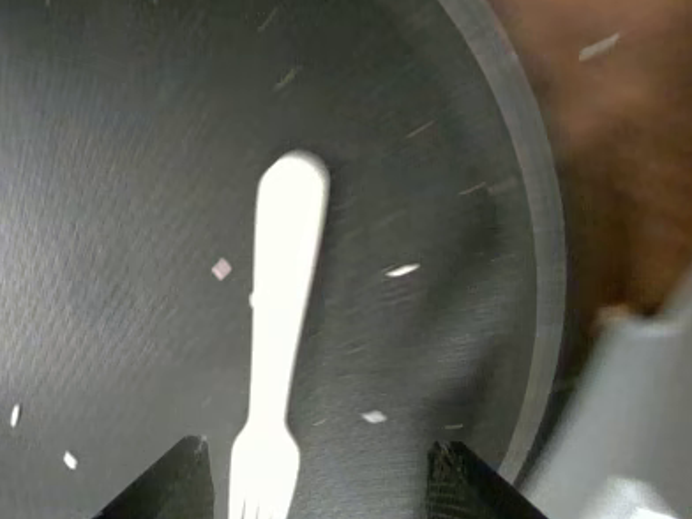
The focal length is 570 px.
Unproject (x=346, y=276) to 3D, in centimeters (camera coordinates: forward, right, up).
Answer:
(22.8, 0.0, -0.7)

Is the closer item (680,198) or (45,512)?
(680,198)

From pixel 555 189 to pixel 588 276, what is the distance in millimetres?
35

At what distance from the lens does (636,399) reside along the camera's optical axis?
0.18 meters

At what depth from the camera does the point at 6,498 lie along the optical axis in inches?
10.28

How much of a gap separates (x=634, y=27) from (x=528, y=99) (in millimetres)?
43

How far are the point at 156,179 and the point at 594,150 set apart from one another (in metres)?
0.17

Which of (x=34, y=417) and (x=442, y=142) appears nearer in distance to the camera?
(x=442, y=142)

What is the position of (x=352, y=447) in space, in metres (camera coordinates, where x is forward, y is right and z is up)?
(0.240, 0.002, -0.079)

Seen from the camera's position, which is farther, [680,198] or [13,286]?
[13,286]

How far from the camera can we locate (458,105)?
213 mm

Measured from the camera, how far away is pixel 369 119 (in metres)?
0.22

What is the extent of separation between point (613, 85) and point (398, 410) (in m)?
0.15

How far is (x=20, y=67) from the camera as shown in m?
0.23

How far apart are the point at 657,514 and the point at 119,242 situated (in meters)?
0.21

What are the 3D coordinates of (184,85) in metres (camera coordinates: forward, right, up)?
(0.222, -0.064, 0.068)

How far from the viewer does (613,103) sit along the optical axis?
211 mm

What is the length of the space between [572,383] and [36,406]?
0.23 metres

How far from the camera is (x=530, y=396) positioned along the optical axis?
0.23 m

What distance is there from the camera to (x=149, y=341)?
0.24 m

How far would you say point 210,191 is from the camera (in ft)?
0.75
